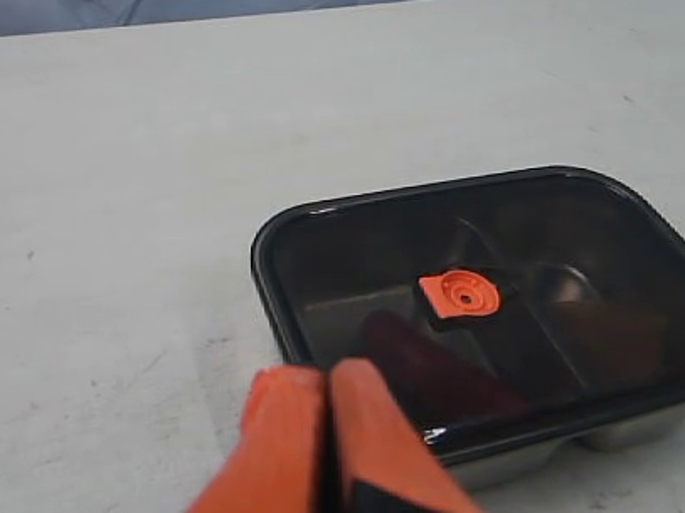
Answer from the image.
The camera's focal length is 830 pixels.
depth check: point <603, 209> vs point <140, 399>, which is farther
point <603, 209>

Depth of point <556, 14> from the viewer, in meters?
around 0.750 meters

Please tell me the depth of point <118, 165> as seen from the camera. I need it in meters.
around 0.522 meters

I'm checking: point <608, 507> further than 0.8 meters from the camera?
no

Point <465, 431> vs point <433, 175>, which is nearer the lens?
point <465, 431>

